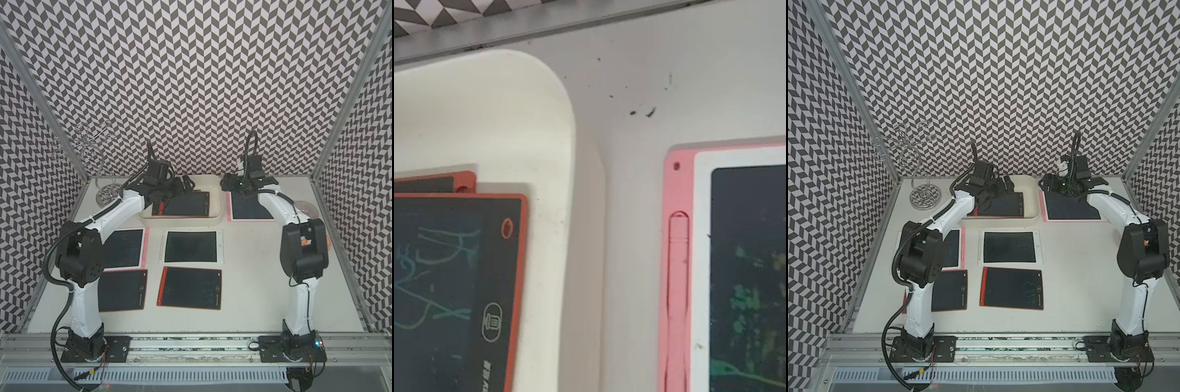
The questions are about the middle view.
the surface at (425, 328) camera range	10.8 in.
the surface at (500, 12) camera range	13.6 in.
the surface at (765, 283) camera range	9.8 in.
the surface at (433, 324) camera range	10.8 in.
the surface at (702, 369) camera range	9.6 in.
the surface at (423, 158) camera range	12.6 in.
